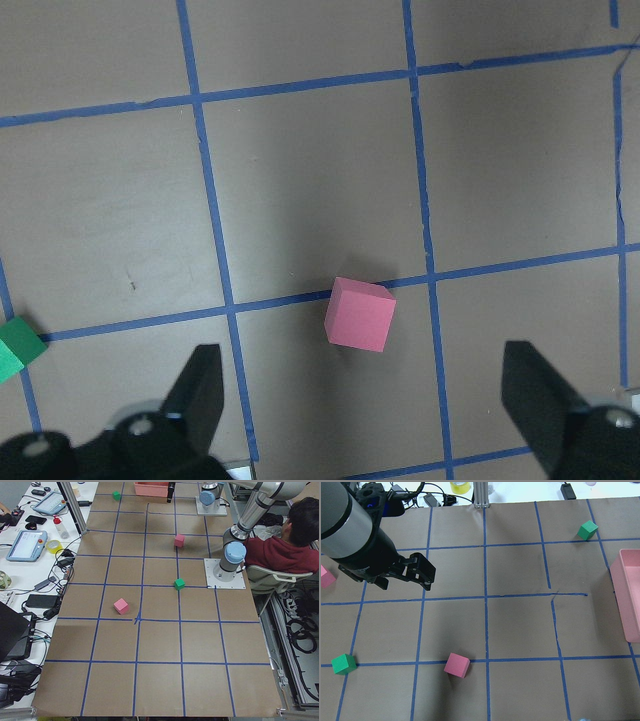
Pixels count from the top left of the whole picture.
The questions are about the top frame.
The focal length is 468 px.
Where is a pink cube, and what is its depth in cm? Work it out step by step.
Location: (360, 315)
Edges: (351, 347), (367, 282)
Apparent size = sqrt((367 - 351)^2 + (347 - 282)^2) = 67 px
Real size ≈ 7.4 cm
Distance from the camera = focal length * real size / apparent size = 468 * 7.4 / 67 = 51.7 cm
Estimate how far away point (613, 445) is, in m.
0.090
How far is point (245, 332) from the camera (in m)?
0.538
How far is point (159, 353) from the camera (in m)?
0.531
